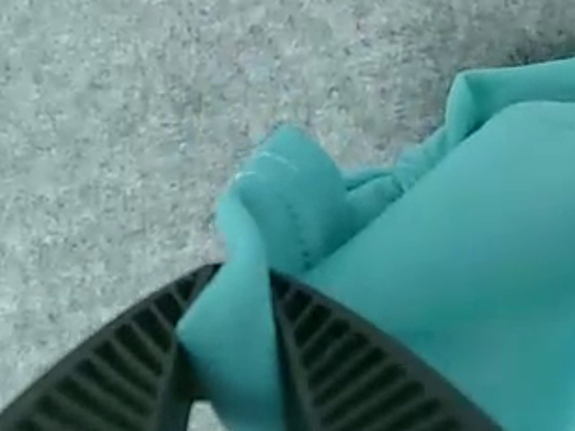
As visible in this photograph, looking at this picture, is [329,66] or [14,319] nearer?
[329,66]

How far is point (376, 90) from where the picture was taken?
0.231 m

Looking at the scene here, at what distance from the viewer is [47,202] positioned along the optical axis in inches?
10.73

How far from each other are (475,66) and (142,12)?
0.359ft

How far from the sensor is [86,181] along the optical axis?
26.7 centimetres

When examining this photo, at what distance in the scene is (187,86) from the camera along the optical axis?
25.6 cm

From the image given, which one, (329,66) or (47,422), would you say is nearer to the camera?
(47,422)

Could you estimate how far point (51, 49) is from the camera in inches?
11.02

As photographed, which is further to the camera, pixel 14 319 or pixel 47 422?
pixel 14 319

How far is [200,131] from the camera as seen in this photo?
252 millimetres

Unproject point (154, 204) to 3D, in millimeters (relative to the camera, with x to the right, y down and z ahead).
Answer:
(-40, -3, 256)

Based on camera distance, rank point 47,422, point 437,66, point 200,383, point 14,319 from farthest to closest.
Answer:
point 14,319
point 437,66
point 200,383
point 47,422

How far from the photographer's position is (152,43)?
0.264 metres

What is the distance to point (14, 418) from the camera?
9.7cm

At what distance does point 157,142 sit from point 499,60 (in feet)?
0.344

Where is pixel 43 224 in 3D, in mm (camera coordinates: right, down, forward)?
(-78, 3, 272)

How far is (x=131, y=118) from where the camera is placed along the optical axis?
0.864ft

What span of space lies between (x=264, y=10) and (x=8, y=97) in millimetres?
97

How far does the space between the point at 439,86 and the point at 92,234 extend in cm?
11.6

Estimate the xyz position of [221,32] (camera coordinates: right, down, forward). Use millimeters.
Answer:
(-20, -56, 254)

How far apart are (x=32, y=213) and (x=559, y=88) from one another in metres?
0.171

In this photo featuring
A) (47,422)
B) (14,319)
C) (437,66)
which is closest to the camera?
(47,422)

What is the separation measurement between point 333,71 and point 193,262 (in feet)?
0.225
